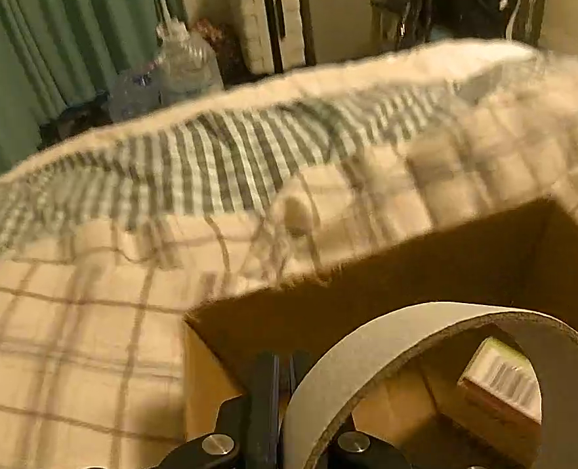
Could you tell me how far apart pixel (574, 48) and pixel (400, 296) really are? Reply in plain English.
About 2.705 meters.

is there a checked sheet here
Yes.

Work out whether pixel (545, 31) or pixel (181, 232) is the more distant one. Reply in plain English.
I think pixel (545, 31).

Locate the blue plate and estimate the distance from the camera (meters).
I can't find the blue plate in this picture.

